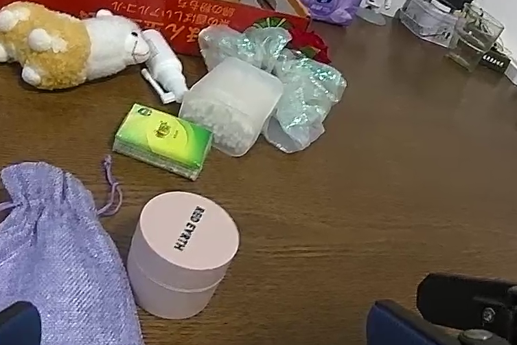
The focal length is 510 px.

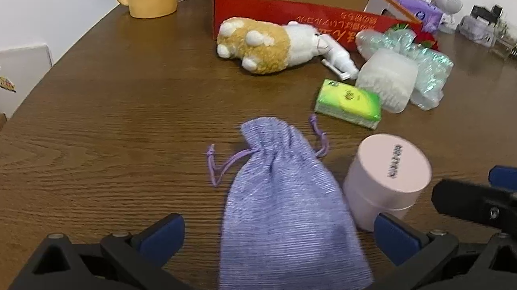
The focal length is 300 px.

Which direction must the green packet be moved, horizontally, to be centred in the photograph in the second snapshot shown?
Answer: left
